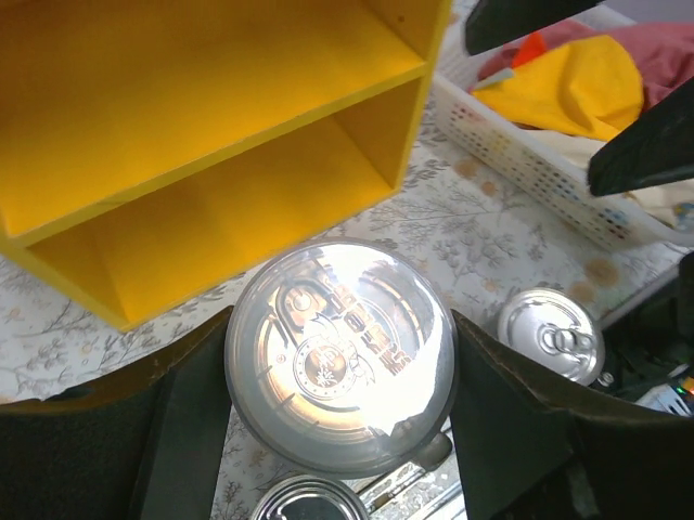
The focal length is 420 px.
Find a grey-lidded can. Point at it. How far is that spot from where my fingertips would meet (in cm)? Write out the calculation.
Where the fingertips would meet: pixel (338, 318), depth ≈ 14.9 cm
Grey-lidded can: pixel (543, 324), depth ≈ 34.0 cm
Ahead = object depth − fingertip depth = 34.0 − 14.9 = 19.1 cm
Right of the fingertips ≈ 16.1 cm
Down from the fingertips ≈ 2.9 cm
Straight-line distance = √(ahead² + right² + down²) = √(19.1² + 16.1² + 2.9²) = 25.1 cm
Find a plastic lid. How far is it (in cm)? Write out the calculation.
Position in the image: (341, 338)
Edge pixels: (341, 242), (341, 477)
Apparent span = 477 − 242 = 235 px
Physical span ≈ 6.4 cm
Distance = focal length × physical span ÷ apparent span = 420 × 6.4 ÷ 235 = 11.4 cm
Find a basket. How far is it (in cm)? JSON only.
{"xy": [613, 221], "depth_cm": 44.1}
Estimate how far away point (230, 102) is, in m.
0.311
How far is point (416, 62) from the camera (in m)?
0.340
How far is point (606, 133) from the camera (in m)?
0.426
